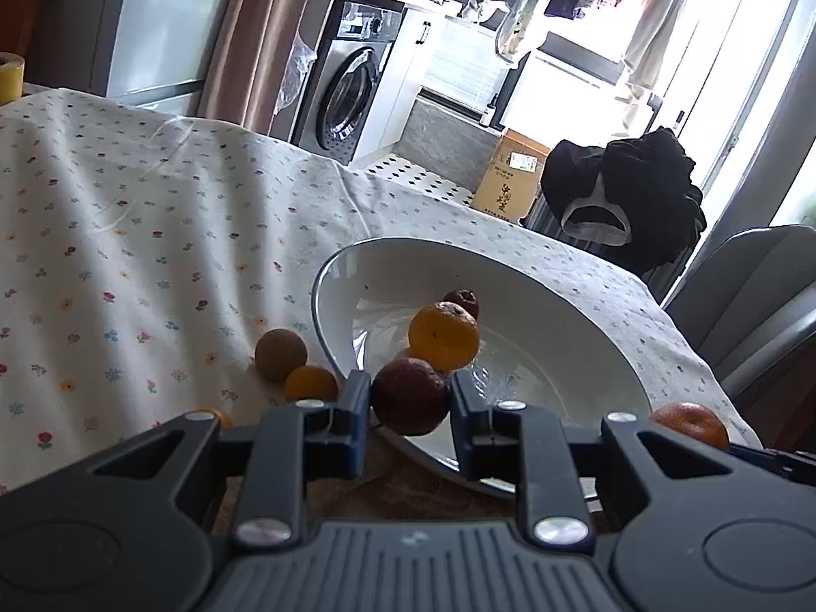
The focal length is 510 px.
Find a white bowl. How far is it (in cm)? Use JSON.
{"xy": [542, 353], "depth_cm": 32.7}
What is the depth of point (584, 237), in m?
1.224
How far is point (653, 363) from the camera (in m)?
0.395
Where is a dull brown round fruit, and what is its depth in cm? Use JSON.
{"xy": [280, 350], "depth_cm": 23.6}
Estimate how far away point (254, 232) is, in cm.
33.6
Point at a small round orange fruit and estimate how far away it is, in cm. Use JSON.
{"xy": [443, 335], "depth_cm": 27.4}
